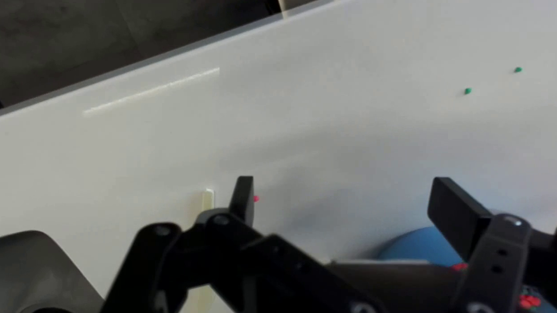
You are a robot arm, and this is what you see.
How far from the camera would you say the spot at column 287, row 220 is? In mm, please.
268
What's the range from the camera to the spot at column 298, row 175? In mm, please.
250
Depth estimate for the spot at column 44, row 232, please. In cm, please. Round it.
26
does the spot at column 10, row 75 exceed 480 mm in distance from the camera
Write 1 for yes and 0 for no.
1
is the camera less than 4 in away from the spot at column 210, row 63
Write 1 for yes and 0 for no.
0
